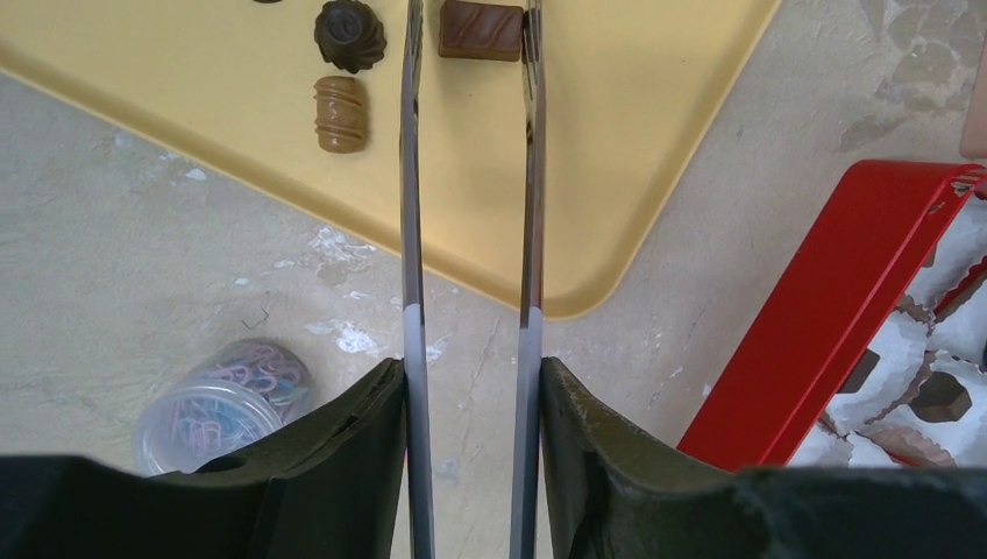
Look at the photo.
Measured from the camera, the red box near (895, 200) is 213 millimetres away.
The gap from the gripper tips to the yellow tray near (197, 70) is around 182 millimetres.
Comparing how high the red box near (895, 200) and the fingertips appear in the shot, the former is higher.
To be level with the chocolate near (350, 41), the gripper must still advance 126 millimetres.
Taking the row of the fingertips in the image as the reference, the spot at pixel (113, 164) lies above it.
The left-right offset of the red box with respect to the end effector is 178 millimetres right.
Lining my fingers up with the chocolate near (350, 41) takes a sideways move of 53 millimetres left.
